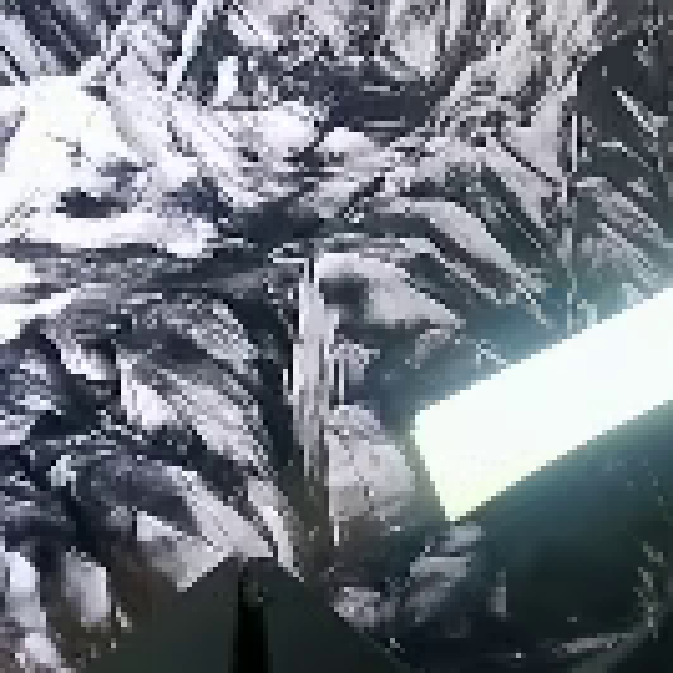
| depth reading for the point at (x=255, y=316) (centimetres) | 56.2 |
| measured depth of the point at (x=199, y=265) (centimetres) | 55.5 |
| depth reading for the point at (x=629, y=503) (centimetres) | 62.8 |
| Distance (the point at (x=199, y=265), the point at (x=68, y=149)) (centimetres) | 7.8 |
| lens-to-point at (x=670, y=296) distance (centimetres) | 66.9 |
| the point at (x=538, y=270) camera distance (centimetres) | 63.6 |
